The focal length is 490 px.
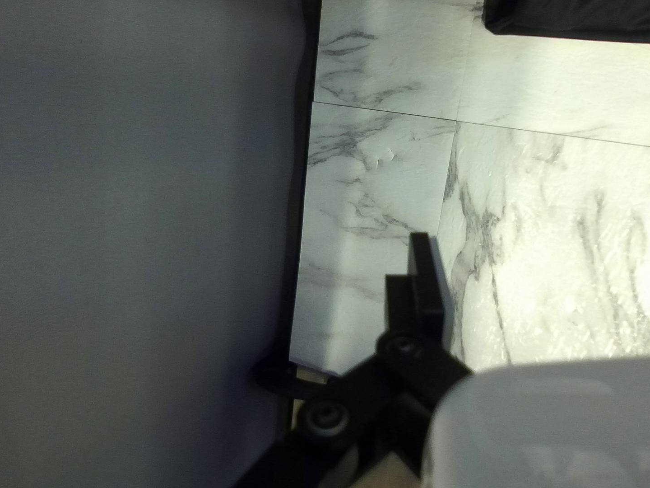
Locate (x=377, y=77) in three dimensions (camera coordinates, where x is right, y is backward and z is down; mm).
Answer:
(53, -488, -166)

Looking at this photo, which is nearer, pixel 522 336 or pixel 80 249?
pixel 80 249

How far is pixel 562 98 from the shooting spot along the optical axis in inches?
16.31

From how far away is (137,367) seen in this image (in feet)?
1.424

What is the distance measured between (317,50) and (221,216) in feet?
0.651

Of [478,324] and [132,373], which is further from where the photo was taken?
[478,324]

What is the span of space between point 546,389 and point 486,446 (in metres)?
0.014

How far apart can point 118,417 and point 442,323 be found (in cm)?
40.3

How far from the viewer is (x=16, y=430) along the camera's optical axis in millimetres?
350

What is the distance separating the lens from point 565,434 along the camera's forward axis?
6.3 cm

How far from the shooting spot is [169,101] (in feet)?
1.294

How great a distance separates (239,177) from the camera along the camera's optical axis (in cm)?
49.1

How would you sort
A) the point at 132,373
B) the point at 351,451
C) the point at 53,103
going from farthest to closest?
the point at 132,373 → the point at 53,103 → the point at 351,451

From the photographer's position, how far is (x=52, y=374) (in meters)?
0.363

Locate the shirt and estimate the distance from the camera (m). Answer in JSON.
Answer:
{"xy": [646, 21], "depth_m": 0.372}

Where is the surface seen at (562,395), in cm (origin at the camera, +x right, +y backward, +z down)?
(3.5, -6.8, 2.2)

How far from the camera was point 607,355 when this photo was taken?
437mm

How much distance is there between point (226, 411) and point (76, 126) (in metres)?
0.361
